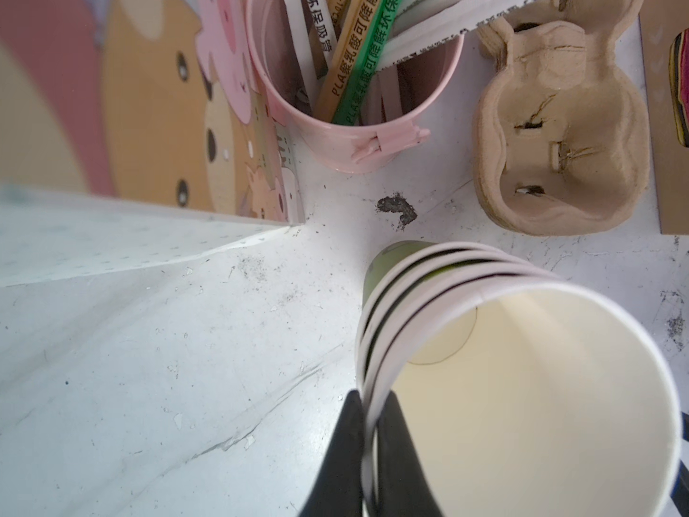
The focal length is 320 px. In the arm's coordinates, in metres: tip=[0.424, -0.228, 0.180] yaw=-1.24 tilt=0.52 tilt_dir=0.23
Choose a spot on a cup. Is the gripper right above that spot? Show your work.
Cup: at (358, 153)
Where the gripper would land: (357, 309)
Error right in the image ≈ -0.002 m
Error up in the image ≈ 0.093 m
Image right, in the arm's axes = (cos(yaw), sin(yaw)) = (cos(-1.24), sin(-1.24)) = (0.325, -0.946)
Image up, in the arm's axes = (-sin(yaw), cos(yaw)) = (0.946, 0.325)
Move = error right * image right + error up * image up = -0.002 * (0.325, -0.946) + 0.093 * (0.946, 0.325) = (0.087, 0.032) m
Target = tip + move = (0.424, -0.228) + (0.087, 0.032) = (0.511, -0.196) m
Distance to move = sqrt(0.087^2 + 0.032^2) = 0.093 m
Lined up (within 0.02 m)? 0.093 >= 0.02, so no
